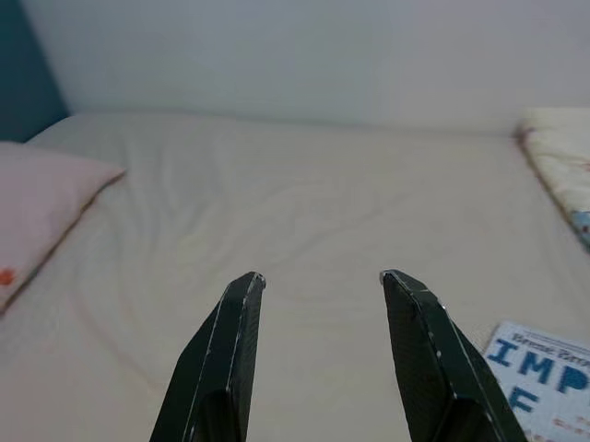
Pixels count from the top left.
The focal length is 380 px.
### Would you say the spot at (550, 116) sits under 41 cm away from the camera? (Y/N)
N

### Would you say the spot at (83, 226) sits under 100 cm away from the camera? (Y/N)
Y

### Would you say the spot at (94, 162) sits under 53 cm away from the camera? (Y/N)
N

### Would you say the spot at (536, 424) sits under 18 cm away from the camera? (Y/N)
N

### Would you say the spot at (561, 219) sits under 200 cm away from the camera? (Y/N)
Y

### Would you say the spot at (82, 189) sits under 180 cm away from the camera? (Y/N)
Y

